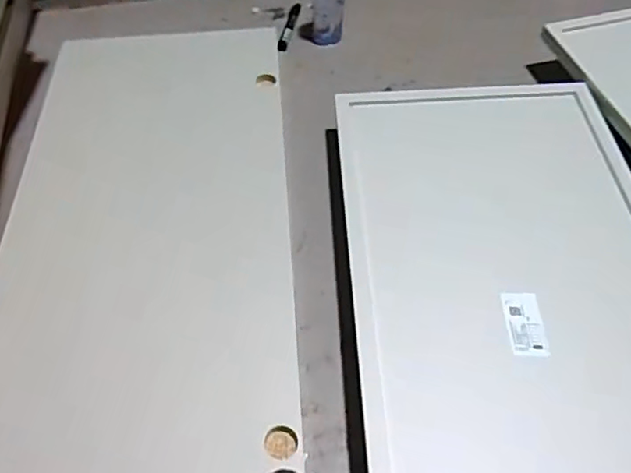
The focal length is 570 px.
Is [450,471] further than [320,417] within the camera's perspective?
Yes

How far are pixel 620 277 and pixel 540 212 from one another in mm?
126

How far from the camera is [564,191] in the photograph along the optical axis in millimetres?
741

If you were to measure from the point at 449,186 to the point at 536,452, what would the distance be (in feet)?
1.160

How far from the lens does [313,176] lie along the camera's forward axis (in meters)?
0.822

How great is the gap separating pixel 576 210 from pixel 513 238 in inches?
3.22

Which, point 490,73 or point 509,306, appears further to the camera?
point 490,73

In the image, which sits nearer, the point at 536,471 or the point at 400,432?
the point at 536,471

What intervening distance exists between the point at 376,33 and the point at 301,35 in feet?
0.430

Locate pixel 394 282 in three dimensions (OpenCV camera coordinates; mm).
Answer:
(110, 65, 801)

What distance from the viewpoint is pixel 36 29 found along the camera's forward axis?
1022mm

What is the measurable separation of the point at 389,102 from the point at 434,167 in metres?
0.115

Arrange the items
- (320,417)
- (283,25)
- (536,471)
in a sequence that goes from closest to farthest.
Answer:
(320,417), (536,471), (283,25)

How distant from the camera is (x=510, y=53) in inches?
37.80

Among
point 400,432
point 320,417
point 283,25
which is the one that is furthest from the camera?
point 283,25

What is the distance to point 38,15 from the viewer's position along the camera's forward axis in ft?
3.397

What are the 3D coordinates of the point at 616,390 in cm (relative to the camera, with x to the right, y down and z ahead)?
(33.8, 17.3, 64.8)

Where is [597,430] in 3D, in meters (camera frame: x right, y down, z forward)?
(0.320, 0.220, 0.654)

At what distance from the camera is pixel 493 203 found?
77.3 cm

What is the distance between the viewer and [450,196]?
790 millimetres

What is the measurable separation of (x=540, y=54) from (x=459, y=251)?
393 mm

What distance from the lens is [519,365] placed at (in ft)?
2.400

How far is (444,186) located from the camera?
0.793 meters
